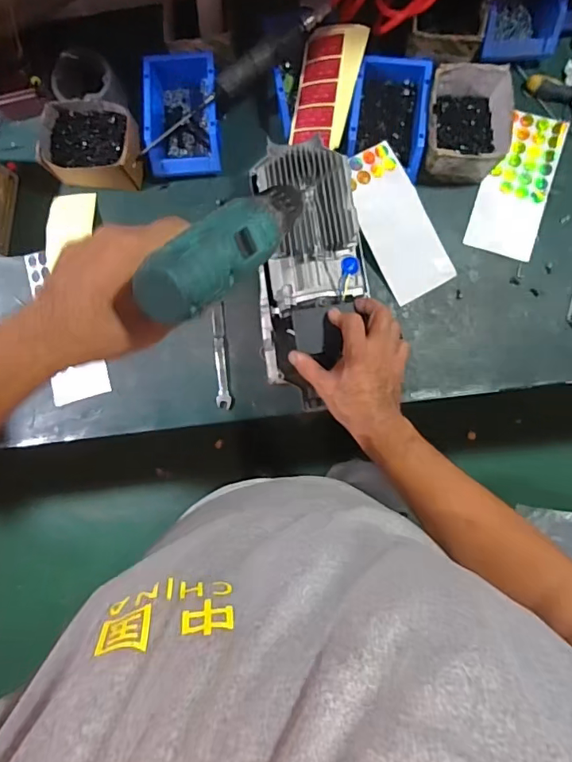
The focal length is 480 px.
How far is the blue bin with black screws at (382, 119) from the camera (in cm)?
76.5
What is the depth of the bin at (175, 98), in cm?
79.9
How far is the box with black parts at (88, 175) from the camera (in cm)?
79.9
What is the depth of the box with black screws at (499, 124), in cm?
74.9
